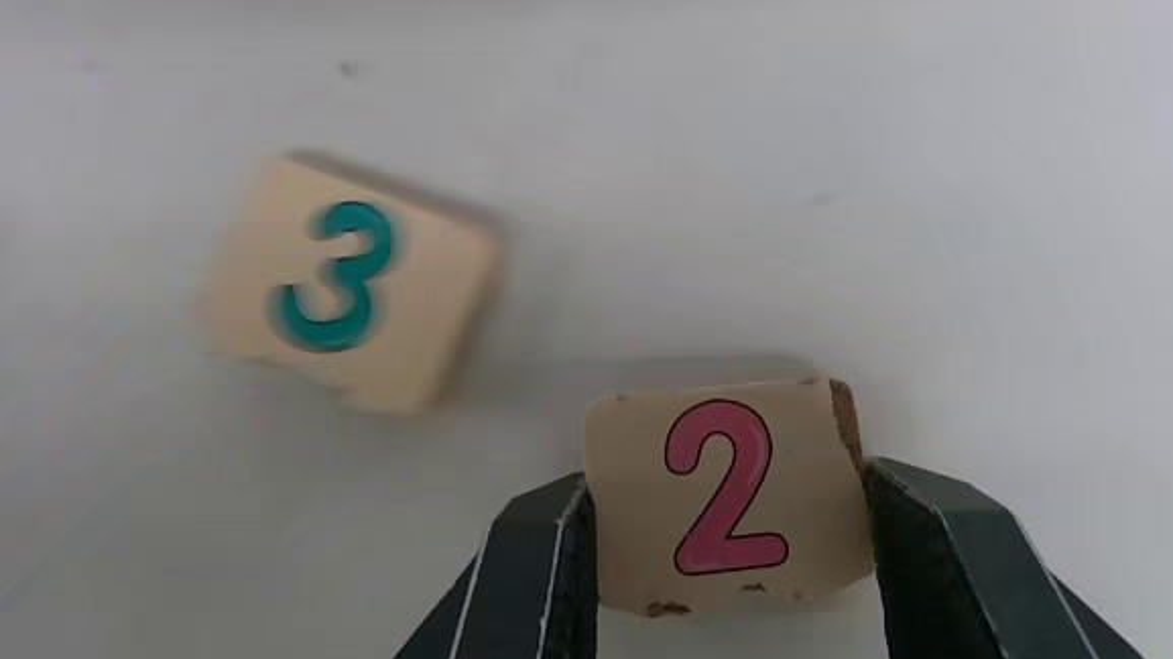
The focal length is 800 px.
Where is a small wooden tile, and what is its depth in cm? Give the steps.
Position in the image: (350, 285)
Opposite edges: (228, 239), (467, 333)
Size in pixels = √((467 - 228)² + (333 - 239)²) = 257 px
Actual size ≈ 3.7 cm
Depth = focal length × actual size / size in pixels = 800 × 3.7 / 257 = 11.5 cm
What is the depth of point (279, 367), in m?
0.11
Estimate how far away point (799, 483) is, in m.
0.10
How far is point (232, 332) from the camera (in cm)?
11.0
